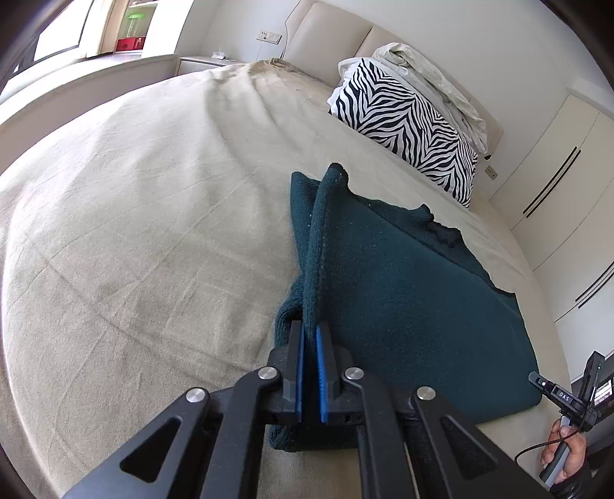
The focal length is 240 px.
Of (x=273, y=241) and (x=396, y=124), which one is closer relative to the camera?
(x=273, y=241)

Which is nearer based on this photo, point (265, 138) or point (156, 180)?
point (156, 180)

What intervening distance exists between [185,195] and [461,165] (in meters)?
0.865

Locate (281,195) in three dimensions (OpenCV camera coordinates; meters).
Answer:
(-0.024, -0.067, 0.216)

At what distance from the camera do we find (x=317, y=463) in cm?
9.7

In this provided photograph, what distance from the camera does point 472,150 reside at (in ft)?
2.251

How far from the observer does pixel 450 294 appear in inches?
8.61

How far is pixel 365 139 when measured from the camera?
0.559m

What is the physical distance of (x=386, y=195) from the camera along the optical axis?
0.348 m

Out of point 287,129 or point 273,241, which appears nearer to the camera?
point 273,241

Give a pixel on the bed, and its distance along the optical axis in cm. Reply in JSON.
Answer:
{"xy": [134, 230], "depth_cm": 12.4}

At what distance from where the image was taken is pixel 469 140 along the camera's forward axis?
2.346 ft

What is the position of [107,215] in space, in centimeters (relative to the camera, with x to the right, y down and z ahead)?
(-13.9, -3.6, 11.9)

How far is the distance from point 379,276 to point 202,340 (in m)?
0.139

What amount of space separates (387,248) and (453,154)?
2.346 ft

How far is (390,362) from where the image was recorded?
0.479 feet

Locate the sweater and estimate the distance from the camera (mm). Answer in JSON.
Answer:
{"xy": [403, 307], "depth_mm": 176}

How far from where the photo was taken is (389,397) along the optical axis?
6.3 centimetres

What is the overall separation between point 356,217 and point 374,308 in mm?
102
